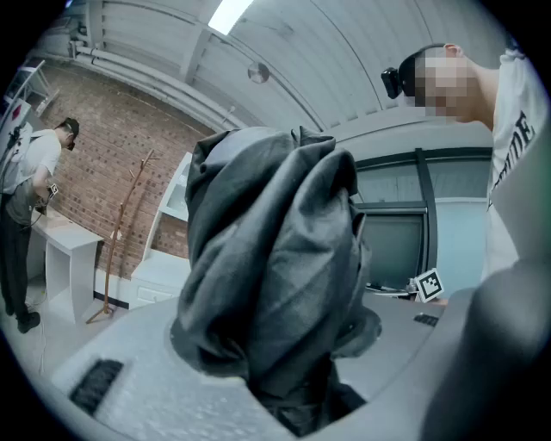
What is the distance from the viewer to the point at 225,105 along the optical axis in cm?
142.9

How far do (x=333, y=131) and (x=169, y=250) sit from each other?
250.9cm

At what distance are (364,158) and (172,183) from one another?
7.250 ft

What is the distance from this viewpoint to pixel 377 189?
1.684 meters

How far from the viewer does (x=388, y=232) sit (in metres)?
1.105

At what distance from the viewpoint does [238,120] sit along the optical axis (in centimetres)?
130.1

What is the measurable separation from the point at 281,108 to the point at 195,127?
46.14 inches

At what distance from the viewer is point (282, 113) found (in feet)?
4.736

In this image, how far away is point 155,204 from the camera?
3.765 ft

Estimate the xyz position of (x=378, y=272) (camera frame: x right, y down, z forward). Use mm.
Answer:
(1089, 569, 1121)

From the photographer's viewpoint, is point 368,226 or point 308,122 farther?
point 308,122

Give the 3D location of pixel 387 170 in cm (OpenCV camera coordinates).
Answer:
(144.9, -63.1, 132.5)

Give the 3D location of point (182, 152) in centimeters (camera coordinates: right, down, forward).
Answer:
(-116.9, -82.8, 130.2)

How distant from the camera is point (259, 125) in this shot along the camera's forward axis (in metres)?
1.726

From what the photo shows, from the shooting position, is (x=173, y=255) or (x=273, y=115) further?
(x=273, y=115)

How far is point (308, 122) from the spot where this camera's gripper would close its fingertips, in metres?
1.968

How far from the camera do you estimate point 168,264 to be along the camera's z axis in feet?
3.530

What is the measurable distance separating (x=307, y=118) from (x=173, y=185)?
1755 millimetres

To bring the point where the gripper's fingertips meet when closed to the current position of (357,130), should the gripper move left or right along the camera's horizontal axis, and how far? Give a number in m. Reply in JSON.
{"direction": "right", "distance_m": 0.949}

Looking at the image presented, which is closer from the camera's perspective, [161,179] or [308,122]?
[161,179]

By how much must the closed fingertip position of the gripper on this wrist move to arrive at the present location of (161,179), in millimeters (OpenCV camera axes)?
(-1330, -513, 1065)

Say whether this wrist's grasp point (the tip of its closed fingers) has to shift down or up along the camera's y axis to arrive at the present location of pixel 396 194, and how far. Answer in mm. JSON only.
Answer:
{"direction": "up", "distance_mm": 449}

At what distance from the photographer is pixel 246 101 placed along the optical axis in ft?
4.459

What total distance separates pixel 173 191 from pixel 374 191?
8.643 ft

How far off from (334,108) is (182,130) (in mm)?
1909
